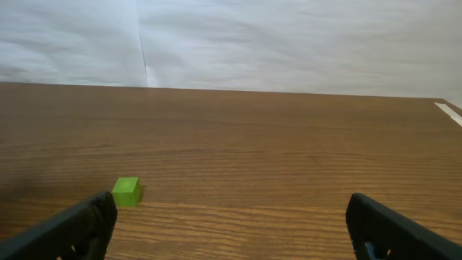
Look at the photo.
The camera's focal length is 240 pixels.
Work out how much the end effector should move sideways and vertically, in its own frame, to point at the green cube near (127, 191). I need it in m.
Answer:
left 0.132, then down 0.132
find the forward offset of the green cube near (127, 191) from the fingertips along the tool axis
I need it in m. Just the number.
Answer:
0.150
